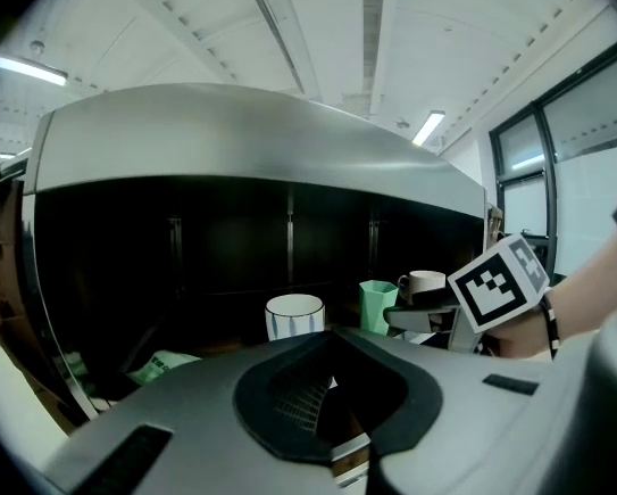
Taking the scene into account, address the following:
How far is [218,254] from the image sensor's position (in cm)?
51.4

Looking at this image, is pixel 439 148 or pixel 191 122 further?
pixel 439 148

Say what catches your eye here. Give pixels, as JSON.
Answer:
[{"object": "green packet", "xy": [163, 364]}]

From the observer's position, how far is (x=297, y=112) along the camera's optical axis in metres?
0.122

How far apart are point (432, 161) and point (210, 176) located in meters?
0.262

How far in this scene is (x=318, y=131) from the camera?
0.428 ft

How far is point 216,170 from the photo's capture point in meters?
0.110

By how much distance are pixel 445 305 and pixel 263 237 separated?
51.5cm

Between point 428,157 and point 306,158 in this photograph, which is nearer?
point 306,158

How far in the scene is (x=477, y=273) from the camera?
11.1 cm

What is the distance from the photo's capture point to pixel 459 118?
1.794m

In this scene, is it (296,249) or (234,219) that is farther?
(296,249)

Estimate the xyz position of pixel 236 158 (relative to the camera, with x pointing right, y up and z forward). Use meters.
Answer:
(-0.053, 0.064, 0.114)

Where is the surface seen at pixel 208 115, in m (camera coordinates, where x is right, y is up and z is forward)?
(-0.076, 0.096, 0.100)

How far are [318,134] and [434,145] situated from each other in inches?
161.21

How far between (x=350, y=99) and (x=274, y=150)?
283.4cm

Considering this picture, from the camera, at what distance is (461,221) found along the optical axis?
33.4cm

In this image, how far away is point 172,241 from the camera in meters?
0.449
